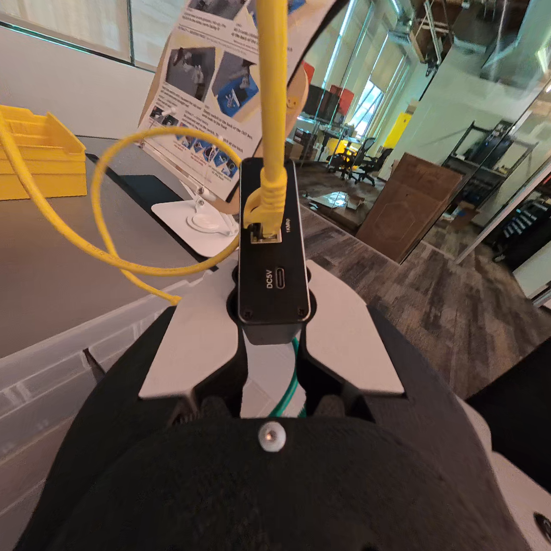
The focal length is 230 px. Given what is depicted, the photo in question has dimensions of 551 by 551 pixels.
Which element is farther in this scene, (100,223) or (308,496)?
(100,223)

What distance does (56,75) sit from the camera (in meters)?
2.044

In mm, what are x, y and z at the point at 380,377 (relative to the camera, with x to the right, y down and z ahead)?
(30, 29, 67)

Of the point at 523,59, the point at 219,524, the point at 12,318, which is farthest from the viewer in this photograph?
the point at 523,59

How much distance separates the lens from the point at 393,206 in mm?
2359

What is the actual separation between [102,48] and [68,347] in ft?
10.928

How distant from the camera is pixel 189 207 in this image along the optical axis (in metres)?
0.601

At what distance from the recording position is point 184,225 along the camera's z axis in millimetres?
534

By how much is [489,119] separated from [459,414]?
689.0 cm

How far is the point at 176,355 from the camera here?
0.073 m

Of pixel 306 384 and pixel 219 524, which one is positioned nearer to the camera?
pixel 219 524

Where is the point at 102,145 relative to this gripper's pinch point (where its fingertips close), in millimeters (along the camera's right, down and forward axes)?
(-536, -396, 572)

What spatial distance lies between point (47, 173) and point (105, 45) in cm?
292.9

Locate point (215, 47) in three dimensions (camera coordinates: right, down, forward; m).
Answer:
(-0.097, -0.368, 0.373)

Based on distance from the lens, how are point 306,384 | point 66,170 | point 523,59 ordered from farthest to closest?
1. point 523,59
2. point 66,170
3. point 306,384

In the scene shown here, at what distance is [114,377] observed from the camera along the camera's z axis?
6.6 centimetres

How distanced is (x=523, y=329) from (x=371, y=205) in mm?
2120

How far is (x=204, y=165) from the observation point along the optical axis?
38.9 cm

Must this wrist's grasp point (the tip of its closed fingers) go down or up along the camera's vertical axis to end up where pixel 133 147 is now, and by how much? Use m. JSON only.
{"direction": "up", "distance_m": 0.426}

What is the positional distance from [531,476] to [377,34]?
729.8 cm

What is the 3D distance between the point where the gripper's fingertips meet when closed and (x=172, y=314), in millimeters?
71

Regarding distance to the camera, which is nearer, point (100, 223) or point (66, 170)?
point (100, 223)

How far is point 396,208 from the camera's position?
2353 millimetres

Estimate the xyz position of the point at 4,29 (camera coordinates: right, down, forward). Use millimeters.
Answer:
(-2033, -1846, 1736)

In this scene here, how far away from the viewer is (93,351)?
21.4 centimetres

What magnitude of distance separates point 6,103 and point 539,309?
5834 millimetres

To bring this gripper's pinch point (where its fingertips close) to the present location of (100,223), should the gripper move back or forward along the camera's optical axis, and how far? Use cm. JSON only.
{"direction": "forward", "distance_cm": 7.4}
